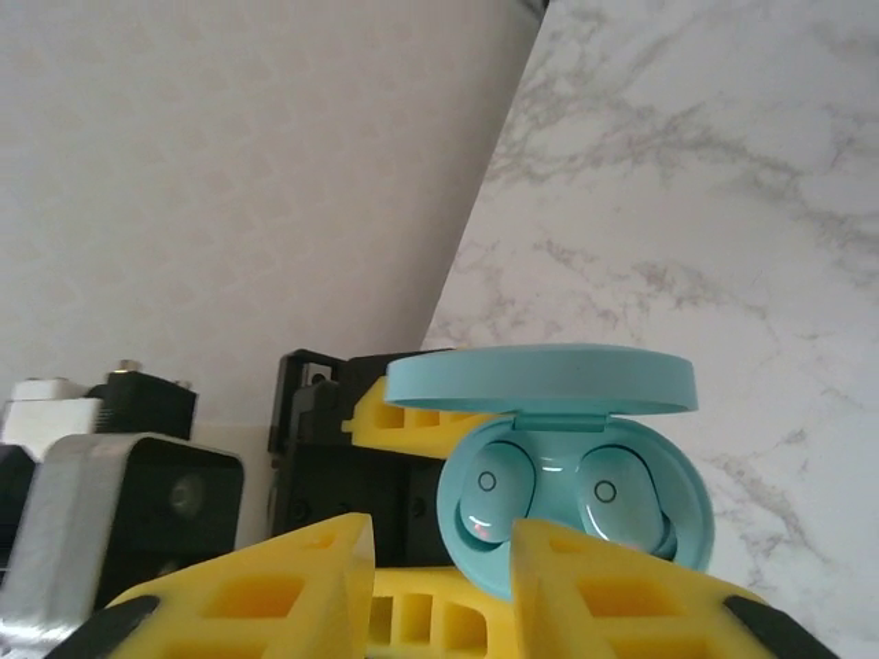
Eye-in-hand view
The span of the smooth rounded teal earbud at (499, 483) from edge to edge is 0.6in.
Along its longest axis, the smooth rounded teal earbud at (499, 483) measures 0.9in.
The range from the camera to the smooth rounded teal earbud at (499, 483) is 4.6in.
